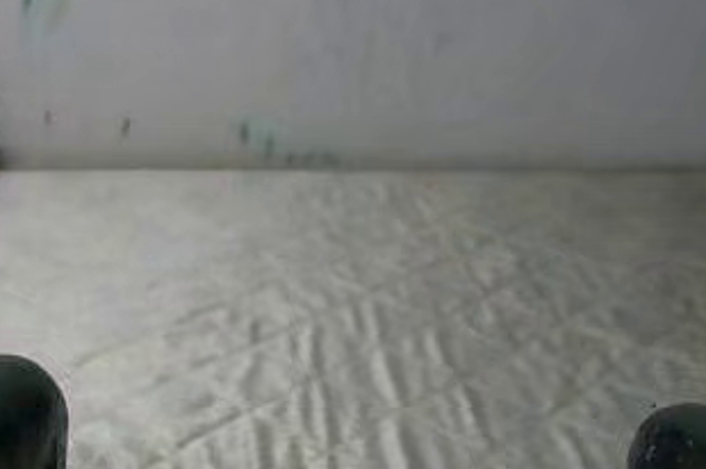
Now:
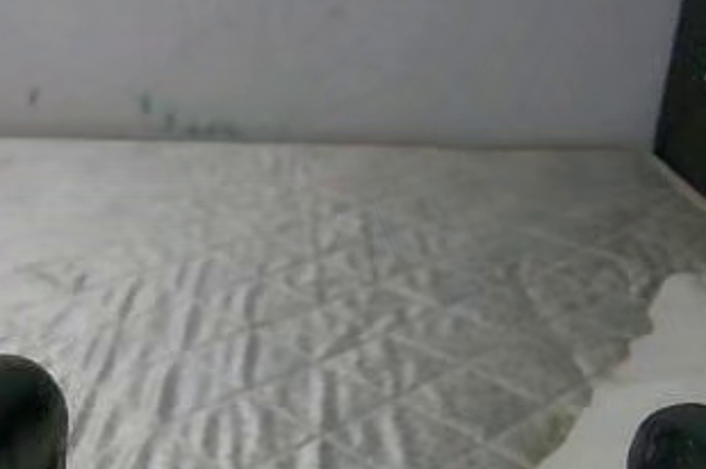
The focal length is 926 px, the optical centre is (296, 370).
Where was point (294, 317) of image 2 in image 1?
[498, 365]
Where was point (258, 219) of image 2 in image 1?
[404, 255]
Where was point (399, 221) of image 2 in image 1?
[550, 254]
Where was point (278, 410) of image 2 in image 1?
out of view
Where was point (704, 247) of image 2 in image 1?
out of view
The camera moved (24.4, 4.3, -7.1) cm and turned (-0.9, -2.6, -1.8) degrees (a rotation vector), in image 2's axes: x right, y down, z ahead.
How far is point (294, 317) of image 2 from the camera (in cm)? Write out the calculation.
In image 1: (498, 365)
Lens distortion: small
Without the rotation = (498, 365) rotated by (0.9, 2.6, 1.8) degrees = (543, 357)
Shift in x = 543 - 294 = 249 px
Pixels from centre = 543 - 296 = 247 px
Depth = (focal length · move right - pixels from centre · move ahead) / shift = (926 · 24.4 - 247 · (-7.1)) / 249 = (22594.4 - (-1753.7)) / 249 = 24348.1 / 249 = 97.8 cm
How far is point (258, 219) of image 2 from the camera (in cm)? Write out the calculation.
In image 1: (404, 255)
Lens distortion: small
Without the rotation = (404, 255) rotated by (0.9, 2.6, 1.8) degrees = (451, 244)
Shift in x = 451 - 258 = 193 px
Pixels from centre = 451 - 296 = 155 px
Depth = (focal length · move right - pixels from centre · move ahead) / shift = (926 · 24.4 - 155 · (-7.1)) / 193 = (22594.4 - (-1100.5)) / 193 = 23694.9 / 193 = 122.8 cm
